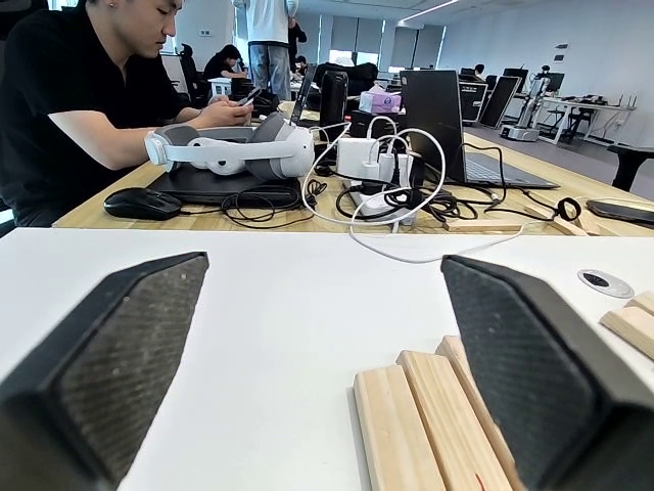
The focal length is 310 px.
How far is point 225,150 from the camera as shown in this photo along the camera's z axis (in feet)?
1.656

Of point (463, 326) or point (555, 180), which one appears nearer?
point (463, 326)

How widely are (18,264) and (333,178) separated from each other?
1.728 feet

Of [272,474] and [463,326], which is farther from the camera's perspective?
[272,474]

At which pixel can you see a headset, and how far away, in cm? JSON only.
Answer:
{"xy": [236, 149], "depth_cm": 50.3}

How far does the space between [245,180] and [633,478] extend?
1.846 ft

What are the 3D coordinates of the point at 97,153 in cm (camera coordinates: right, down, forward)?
(-46.1, -20.1, 62.9)

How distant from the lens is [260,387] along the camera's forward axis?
0.734ft

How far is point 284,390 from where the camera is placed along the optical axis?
0.734 feet

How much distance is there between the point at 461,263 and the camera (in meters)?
0.086

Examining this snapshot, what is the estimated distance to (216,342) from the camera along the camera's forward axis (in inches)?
10.11

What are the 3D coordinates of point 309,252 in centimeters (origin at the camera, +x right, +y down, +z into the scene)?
(-2.0, -0.2, 39.2)

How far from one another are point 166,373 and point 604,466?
0.276 ft

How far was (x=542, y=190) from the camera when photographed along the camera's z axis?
28.45 inches

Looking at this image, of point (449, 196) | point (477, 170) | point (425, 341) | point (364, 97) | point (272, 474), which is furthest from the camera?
point (364, 97)

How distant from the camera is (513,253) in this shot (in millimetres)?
433

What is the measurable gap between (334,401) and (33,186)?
0.860 m

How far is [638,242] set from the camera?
49.0cm
